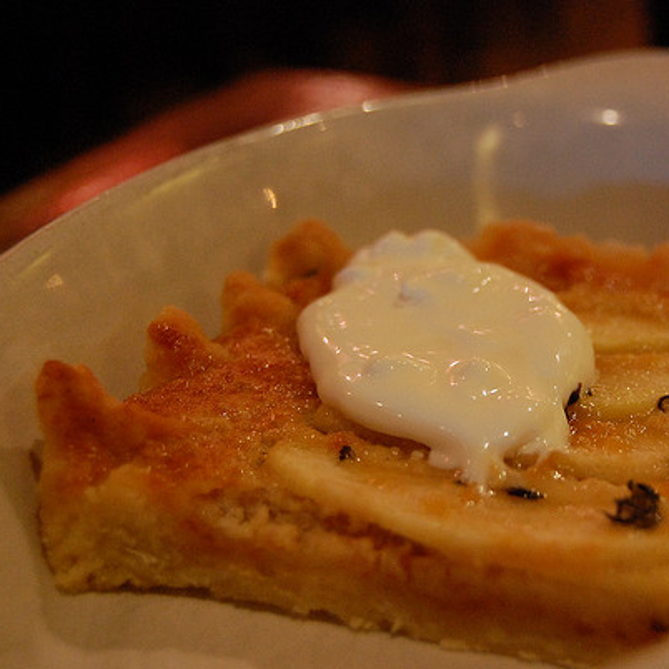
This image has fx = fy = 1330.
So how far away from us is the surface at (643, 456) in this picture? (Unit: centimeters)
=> Approx. 19.1 centimeters
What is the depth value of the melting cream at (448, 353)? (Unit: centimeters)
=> Approx. 20.2 centimeters
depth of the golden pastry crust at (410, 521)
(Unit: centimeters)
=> Approx. 18.0 centimeters
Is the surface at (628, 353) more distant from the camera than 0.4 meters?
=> No
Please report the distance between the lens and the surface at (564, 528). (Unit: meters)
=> Approx. 0.178 meters
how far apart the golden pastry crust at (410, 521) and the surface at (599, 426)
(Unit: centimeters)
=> Approx. 3.6 centimeters
